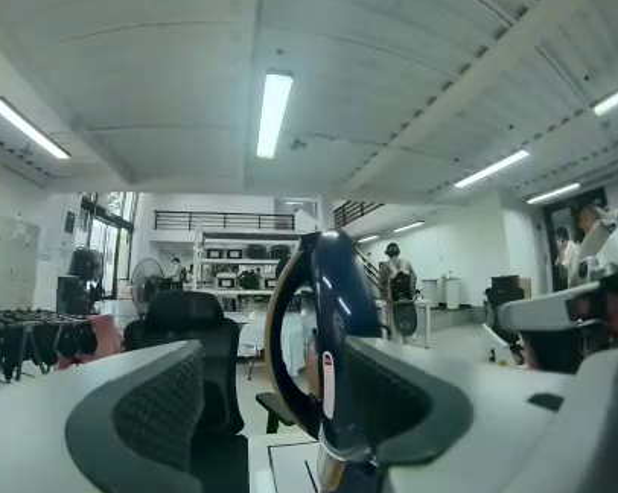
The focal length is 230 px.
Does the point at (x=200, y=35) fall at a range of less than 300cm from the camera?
Yep.
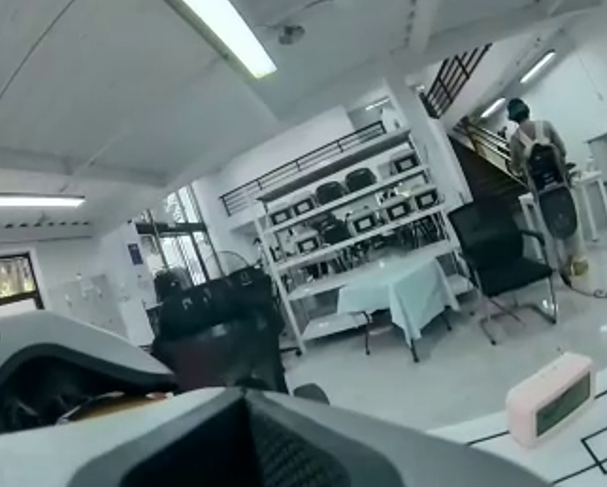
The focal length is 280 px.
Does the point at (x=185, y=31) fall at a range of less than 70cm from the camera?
Nope.
